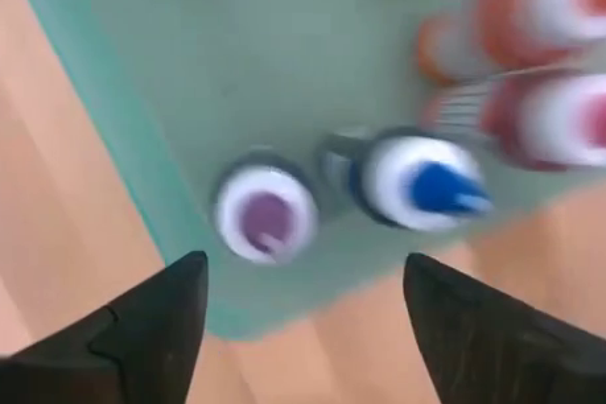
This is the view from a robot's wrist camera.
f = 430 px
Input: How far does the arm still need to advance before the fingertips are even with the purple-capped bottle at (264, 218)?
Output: 0.030 meters.
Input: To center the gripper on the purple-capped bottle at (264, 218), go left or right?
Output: Left.
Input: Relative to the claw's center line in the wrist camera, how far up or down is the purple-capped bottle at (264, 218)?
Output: 0.004 meters up.
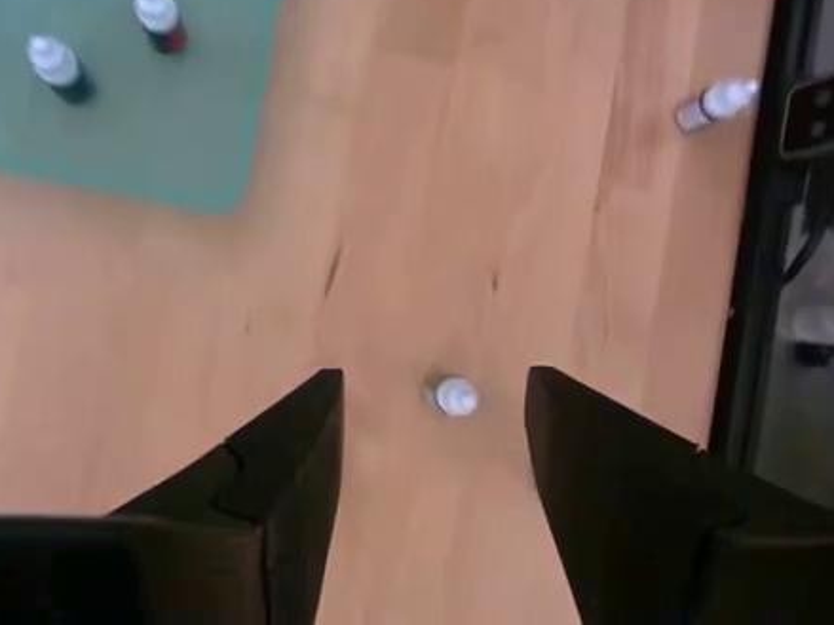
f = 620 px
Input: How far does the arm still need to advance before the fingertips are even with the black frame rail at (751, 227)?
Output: 0.261 meters.
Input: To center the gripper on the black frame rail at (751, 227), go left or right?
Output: Right.
